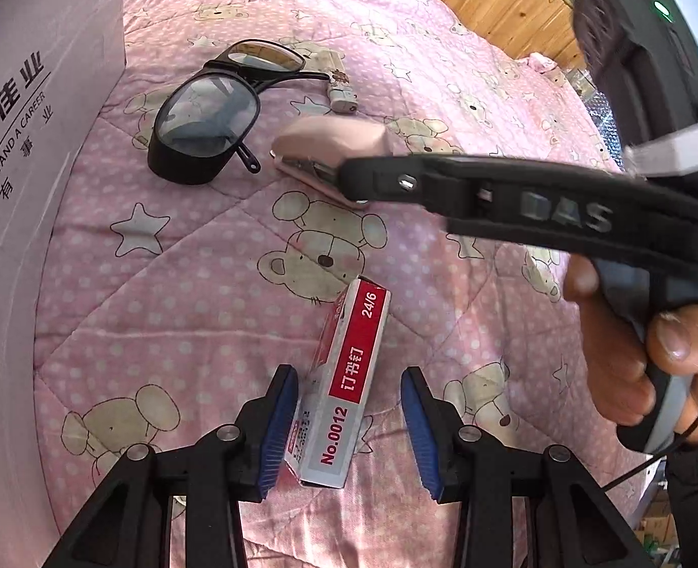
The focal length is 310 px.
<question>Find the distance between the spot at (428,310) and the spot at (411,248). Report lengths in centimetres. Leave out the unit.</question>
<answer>3.5</answer>
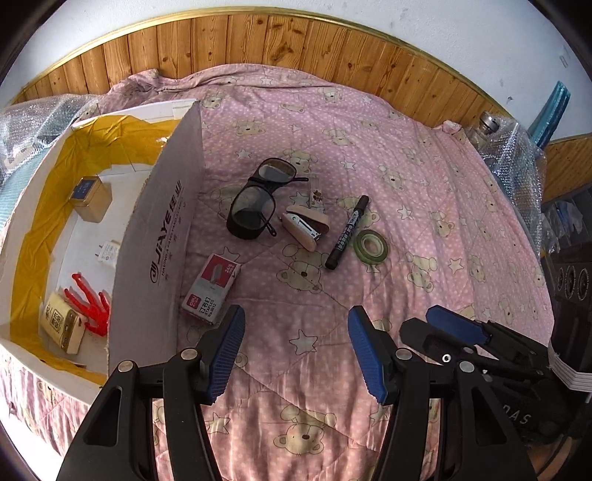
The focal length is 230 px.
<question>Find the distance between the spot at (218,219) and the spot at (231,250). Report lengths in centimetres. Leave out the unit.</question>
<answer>4.7</answer>
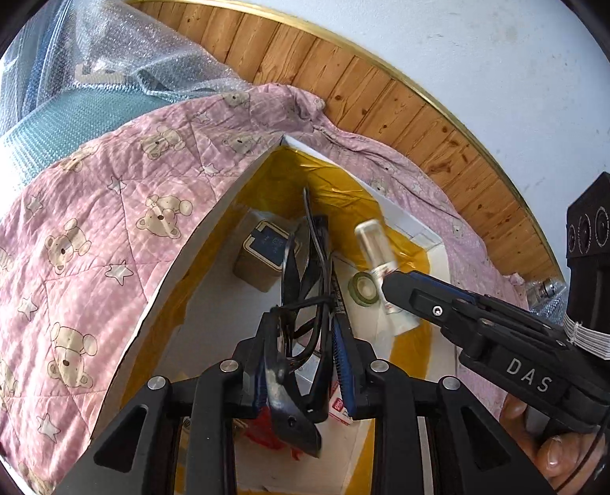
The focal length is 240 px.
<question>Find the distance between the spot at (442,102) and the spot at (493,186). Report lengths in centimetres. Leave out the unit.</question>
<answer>26.3</answer>
